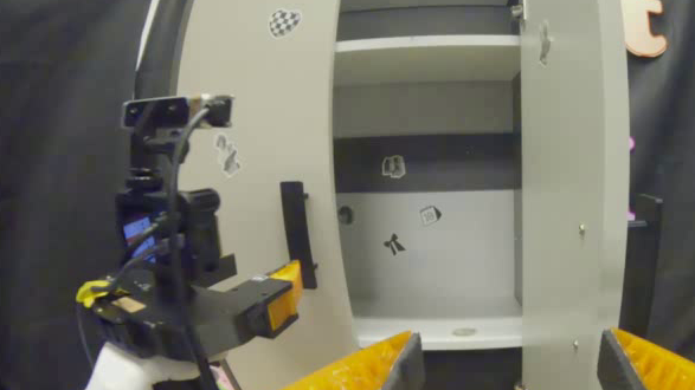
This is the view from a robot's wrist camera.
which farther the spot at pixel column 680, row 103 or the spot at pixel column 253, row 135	The spot at pixel column 680, row 103.
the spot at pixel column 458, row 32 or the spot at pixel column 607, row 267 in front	The spot at pixel column 607, row 267.
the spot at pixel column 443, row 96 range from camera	40.8 centimetres.
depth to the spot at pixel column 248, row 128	21.9 centimetres.
